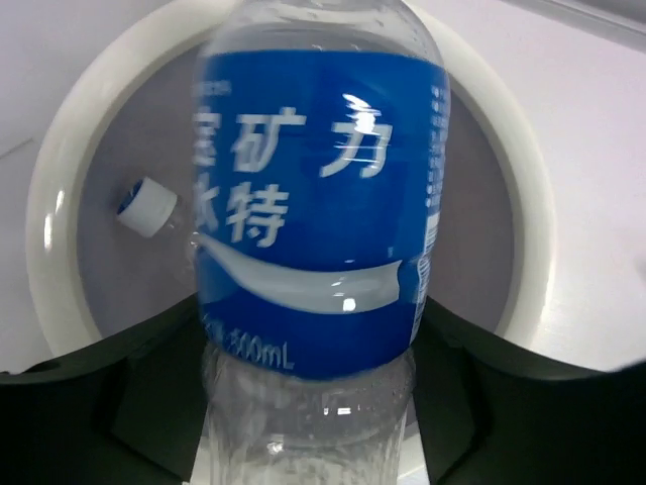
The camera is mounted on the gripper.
Input: Please say distance from gripper finger tip until the blue-labelled bottle @ (x=321, y=120).
Output: Approximately 3.1 inches
